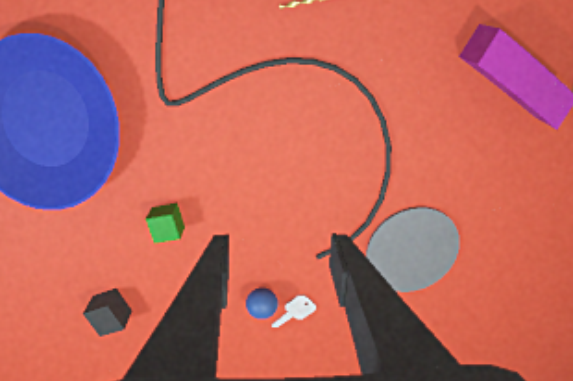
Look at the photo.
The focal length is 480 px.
**Question:** how far is the cube at 165,222 away from the gripper tips
**Answer:** 9.7 inches

**Question:** How far is it, along the gripper's heading, from the fingertips to the plate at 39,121?
**Answer:** 9.3 inches

**Question:** Tell me if the plate is further right than the fingers. Yes or no?
**Answer:** No

